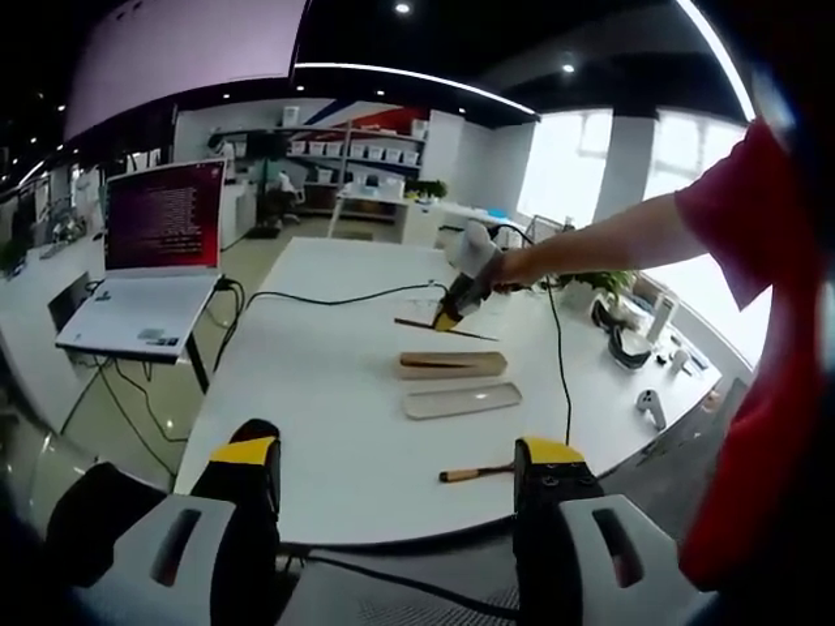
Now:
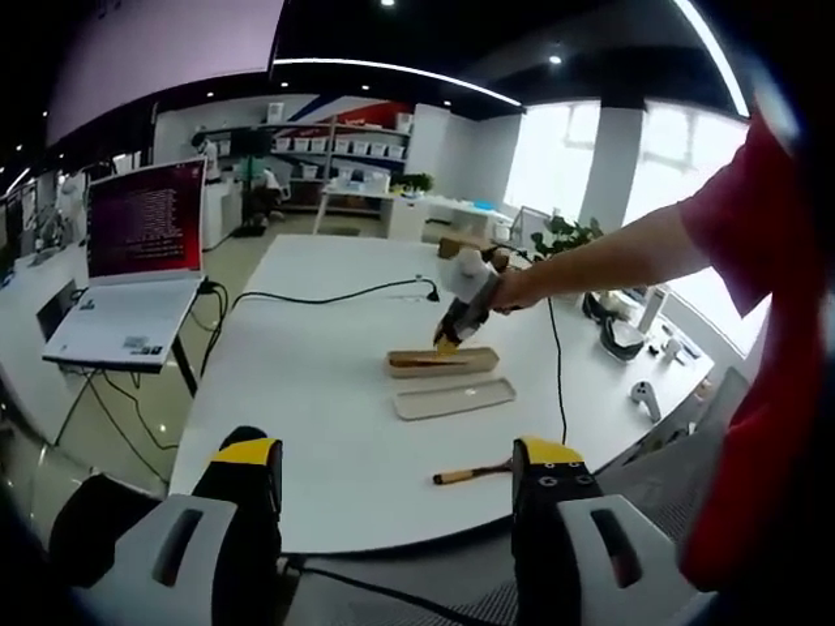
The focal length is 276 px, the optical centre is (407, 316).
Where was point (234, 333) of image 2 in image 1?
[248, 330]
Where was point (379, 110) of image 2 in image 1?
[394, 116]
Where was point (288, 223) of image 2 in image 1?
[303, 226]
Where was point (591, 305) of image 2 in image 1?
[600, 314]
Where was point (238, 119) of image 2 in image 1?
[254, 121]
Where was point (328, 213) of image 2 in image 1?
[342, 217]
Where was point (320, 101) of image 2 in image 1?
[336, 105]
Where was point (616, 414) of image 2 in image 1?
[621, 421]
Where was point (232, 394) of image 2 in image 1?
[245, 388]
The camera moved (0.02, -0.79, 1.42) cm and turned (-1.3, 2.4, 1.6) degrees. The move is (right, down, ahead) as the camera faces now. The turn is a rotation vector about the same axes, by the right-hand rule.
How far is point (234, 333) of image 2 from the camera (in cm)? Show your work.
In image 1: (248, 330)
Lens distortion: too large to triangulate
Depth ≈ 51.1 cm
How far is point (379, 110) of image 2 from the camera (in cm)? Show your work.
In image 1: (394, 116)
Lens distortion: too large to triangulate
Depth ≈ 468.2 cm
